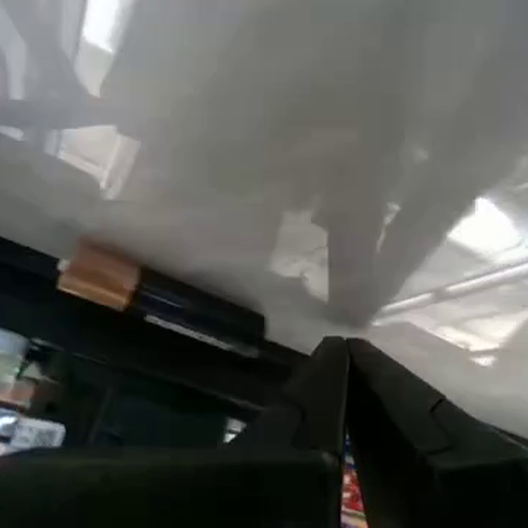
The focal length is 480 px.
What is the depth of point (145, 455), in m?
0.036
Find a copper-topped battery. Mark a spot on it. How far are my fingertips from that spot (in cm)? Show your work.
Where the fingertips would meet: pixel (335, 351), depth ≈ 11.0 cm
Copper-topped battery: pixel (100, 277), depth ≈ 9.1 cm
Forward = object depth − fingertip depth = 9.1 − 11.0 = -1.9 cm
Right of the fingertips ≈ -4.7 cm
Down from the fingertips ≈ -1.7 cm
Distance = √(forward² + right² + down²) = √((-1.9)² + (-4.7)² + (-1.7)²) = 5.3 cm
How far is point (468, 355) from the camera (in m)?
0.113
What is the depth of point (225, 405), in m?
0.116
